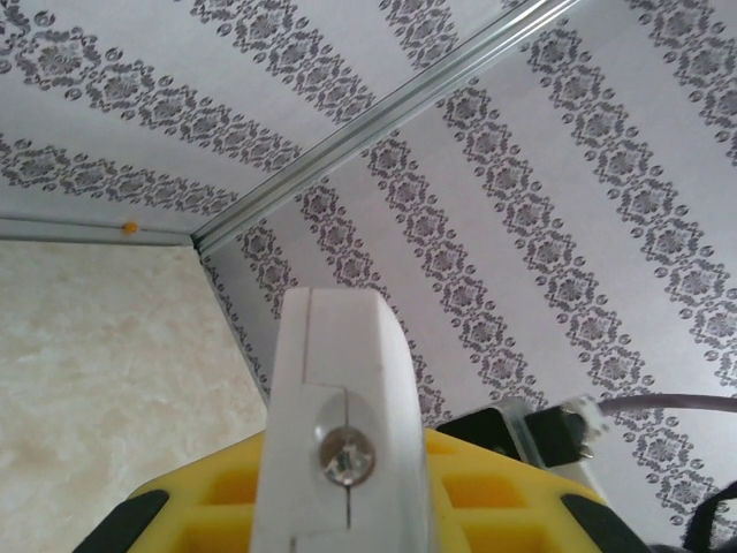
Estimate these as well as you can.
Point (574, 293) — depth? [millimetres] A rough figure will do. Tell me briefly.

The depth is 621 mm.

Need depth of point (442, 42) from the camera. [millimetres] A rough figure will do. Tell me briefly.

Roughly 603 mm.

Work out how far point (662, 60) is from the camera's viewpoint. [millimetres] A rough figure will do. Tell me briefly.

Looks like 572 mm.

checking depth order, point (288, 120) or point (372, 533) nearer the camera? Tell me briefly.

Closer: point (372, 533)

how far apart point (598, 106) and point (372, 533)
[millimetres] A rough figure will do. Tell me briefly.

Looks like 688 mm.

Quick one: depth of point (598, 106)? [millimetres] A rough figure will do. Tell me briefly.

I'd estimate 599 mm.

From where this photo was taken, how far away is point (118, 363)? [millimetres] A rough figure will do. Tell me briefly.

Roughly 514 mm from the viewpoint.

